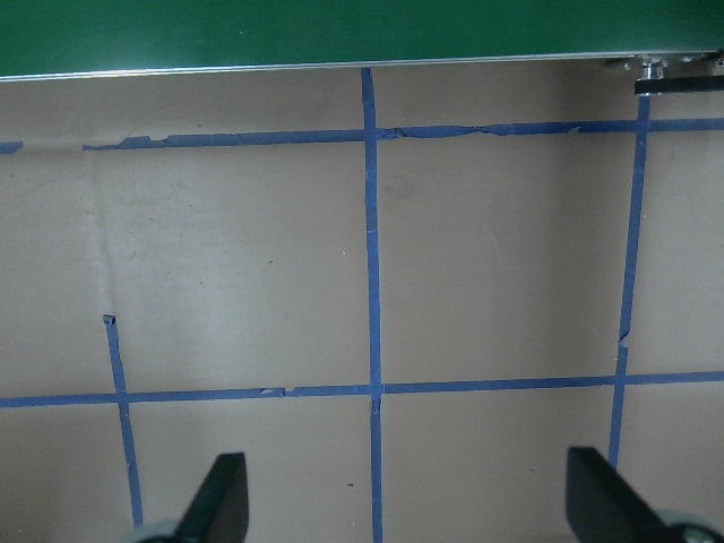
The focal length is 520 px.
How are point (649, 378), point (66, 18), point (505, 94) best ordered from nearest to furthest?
point (66, 18) < point (505, 94) < point (649, 378)

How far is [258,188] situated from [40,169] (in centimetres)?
19.0

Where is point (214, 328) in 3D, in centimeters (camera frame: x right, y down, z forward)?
(-14.3, 5.4, 49.1)

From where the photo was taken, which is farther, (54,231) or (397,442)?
(397,442)

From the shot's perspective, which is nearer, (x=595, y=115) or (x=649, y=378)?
(x=595, y=115)

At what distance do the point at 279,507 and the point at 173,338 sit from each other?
20.5cm

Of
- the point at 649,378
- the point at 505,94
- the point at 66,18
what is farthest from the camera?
the point at 649,378

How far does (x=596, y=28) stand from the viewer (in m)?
0.374

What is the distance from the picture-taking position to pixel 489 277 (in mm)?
485

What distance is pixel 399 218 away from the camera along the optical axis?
1.546 feet

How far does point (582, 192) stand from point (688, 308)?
156 mm

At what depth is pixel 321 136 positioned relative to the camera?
1.489 feet

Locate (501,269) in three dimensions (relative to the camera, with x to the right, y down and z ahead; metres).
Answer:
(0.125, -0.001, 0.483)

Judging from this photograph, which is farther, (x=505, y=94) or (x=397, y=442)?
(x=397, y=442)

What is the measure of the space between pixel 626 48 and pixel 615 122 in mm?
92

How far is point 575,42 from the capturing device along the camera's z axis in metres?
0.374

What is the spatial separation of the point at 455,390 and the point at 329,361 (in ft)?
0.412

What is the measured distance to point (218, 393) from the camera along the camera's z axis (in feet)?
1.659

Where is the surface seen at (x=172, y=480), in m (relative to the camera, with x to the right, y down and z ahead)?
(-0.195, 0.211, 0.525)

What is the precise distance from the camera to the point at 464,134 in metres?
0.456

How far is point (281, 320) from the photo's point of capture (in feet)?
1.608

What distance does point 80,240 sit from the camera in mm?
470

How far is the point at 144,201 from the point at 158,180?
2.4 cm
